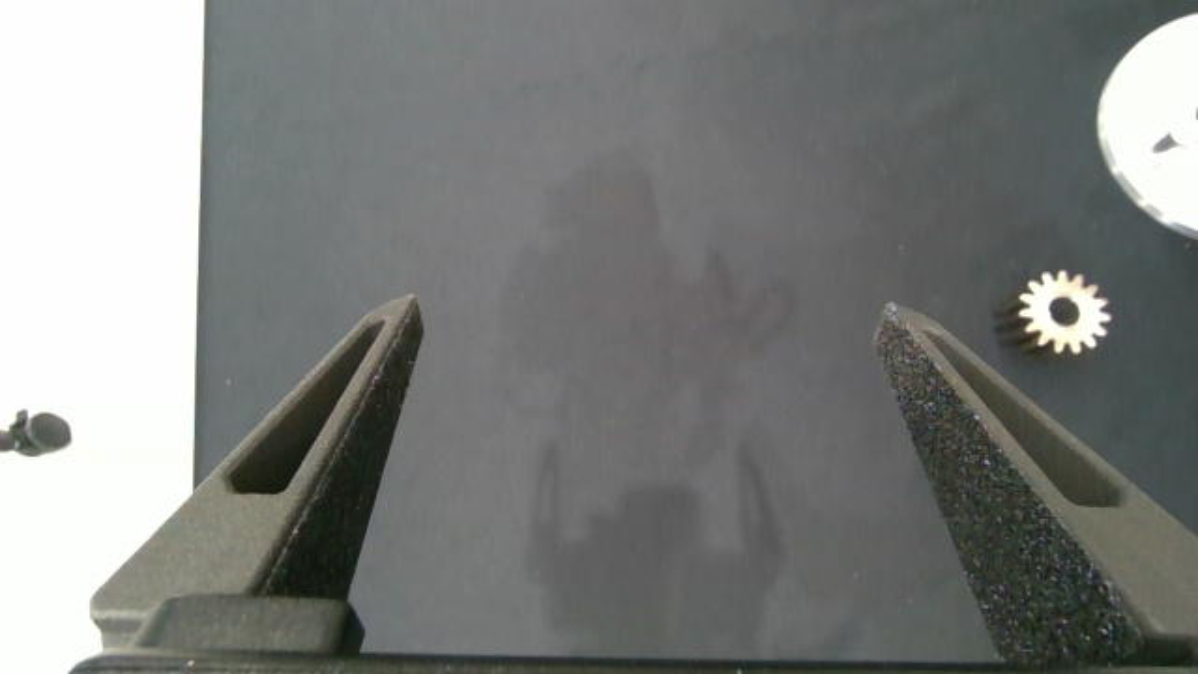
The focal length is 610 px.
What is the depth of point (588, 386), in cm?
33.8
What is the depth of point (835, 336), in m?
0.33
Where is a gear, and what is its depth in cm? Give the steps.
Pixel: (1062, 306)
Endpoints: (1026, 322), (1106, 302)
Size in pixels = sqrt((1106 - 1026)**2 + (322 - 302)**2) = 82 px
Physical size ~ 4.2 cm
Distance = focal length * physical size / size in pixels = 610 * 4.2 / 82 = 31.2 cm
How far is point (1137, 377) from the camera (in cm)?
31.5
